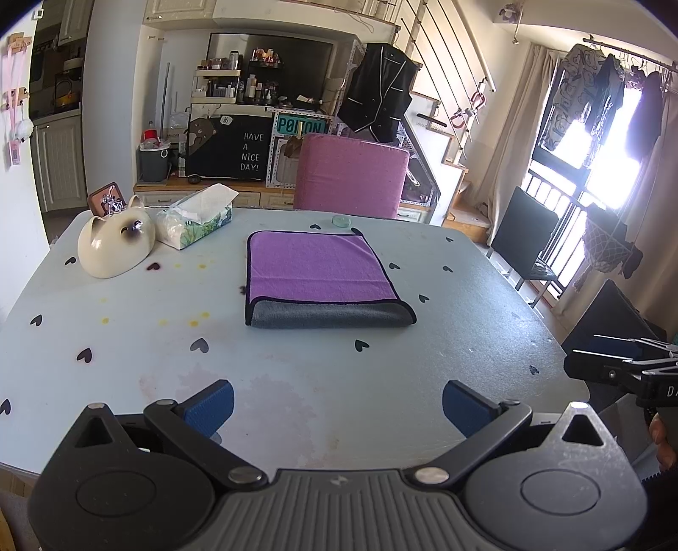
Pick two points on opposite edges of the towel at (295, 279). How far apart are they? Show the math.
Actual span ≈ 29.7 cm
Edge pixels: (245, 280), (389, 278)
Span in the image = √((389 − 245)² + (280 − 278)²) = 144 px
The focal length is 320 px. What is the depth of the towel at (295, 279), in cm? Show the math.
Distance = focal length × actual span / span in the image = 320 × 29.7 / 144 = 66.0 cm
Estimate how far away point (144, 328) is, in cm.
42.9
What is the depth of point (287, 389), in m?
0.420
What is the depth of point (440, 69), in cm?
171.3
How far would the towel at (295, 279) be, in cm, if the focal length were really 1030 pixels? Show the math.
Distance = focal length × actual span / span in the image = 1030 × 29.7 / 144 = 212.4 cm
